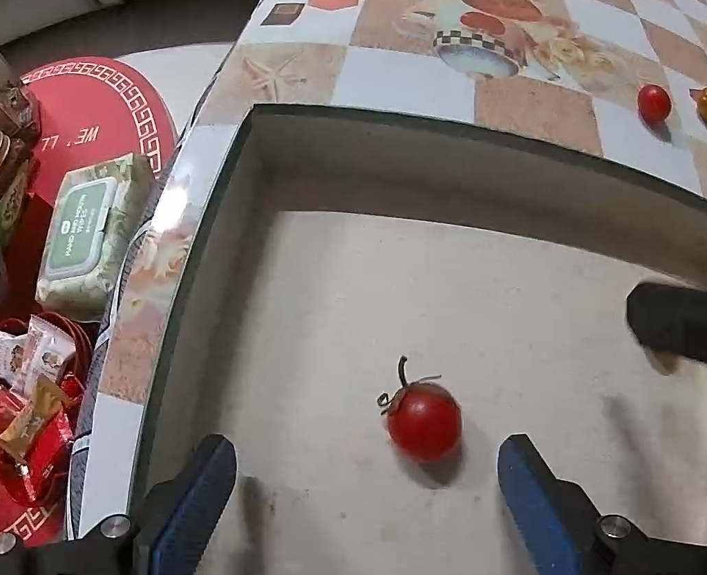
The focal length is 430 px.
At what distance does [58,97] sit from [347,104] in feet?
1.874

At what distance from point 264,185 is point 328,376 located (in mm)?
80

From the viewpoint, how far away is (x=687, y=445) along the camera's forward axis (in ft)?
0.404

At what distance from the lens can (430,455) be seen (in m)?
0.114

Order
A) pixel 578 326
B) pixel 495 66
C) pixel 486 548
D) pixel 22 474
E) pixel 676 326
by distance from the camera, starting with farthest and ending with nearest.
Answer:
pixel 22 474 → pixel 495 66 → pixel 578 326 → pixel 486 548 → pixel 676 326

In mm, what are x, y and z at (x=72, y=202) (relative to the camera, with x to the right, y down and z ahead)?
(-267, -87, 337)

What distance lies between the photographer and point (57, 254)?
0.317 meters

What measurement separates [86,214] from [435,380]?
0.345 m

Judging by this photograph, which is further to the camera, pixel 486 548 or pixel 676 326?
pixel 486 548

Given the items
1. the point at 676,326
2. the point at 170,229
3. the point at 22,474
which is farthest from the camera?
the point at 22,474

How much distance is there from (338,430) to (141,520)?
0.072m

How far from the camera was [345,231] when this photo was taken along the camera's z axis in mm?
158

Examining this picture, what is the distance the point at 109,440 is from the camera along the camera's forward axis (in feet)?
0.449

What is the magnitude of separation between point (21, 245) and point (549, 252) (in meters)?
0.444

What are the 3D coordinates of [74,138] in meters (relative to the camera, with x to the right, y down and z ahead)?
(-0.362, -0.202, 0.447)

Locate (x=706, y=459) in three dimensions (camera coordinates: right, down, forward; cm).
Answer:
(14.6, 6.7, 12.0)

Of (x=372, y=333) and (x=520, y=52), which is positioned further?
(x=520, y=52)

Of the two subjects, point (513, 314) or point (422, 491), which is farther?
point (513, 314)

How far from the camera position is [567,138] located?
0.585 ft

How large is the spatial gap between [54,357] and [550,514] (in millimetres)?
370

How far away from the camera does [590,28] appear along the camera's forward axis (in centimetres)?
21.3

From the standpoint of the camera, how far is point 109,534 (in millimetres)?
65

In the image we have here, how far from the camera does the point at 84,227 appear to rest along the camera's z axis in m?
0.324
